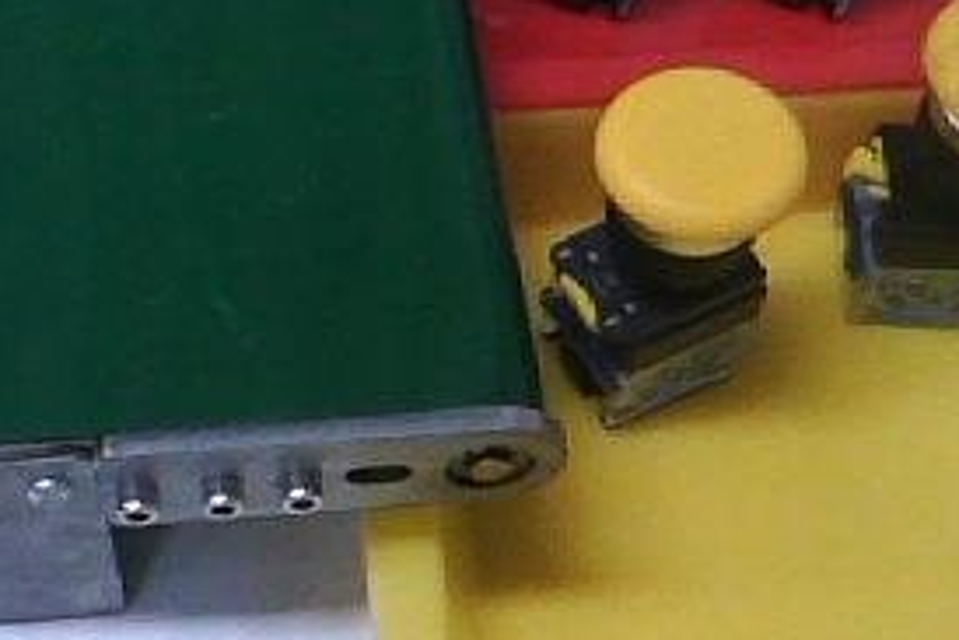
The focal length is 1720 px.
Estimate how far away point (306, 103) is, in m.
0.327
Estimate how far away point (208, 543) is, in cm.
35.9
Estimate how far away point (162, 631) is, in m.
0.349
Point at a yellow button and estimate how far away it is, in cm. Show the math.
Pixel: (698, 152)
Endpoints: (631, 87), (767, 223)
Span in the image = √((767 - 631)² + (223 - 87)²) = 192 px
Physical span ≈ 3.6 cm
Depth = focal length · physical span / span in the image = 1720 · 3.6 / 192 = 32.2 cm
